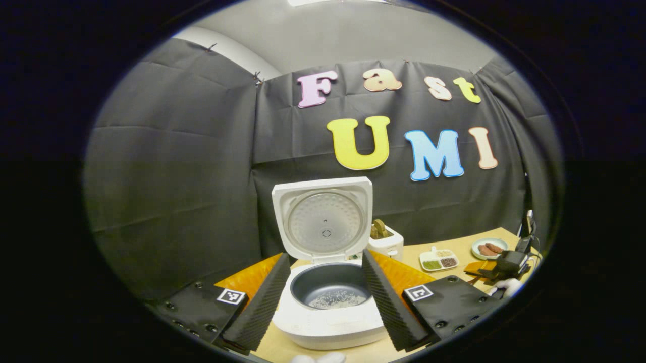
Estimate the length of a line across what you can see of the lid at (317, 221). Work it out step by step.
Real size: about 26.0 cm
Edge pixels: (277, 225), (371, 216)
Apparent size = sqrt((371 - 277)^2 + (225 - 216)^2) = 94 px
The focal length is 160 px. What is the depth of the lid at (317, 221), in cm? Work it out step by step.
Depth = focal length * real size / apparent size = 160 * 26.0 / 94 = 44.3 cm
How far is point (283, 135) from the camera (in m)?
0.993
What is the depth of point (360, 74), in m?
0.886
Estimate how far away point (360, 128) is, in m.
0.877
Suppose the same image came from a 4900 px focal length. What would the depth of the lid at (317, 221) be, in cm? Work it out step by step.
Depth = focal length * real size / apparent size = 4900 * 26.0 / 94 = 1355.3 cm
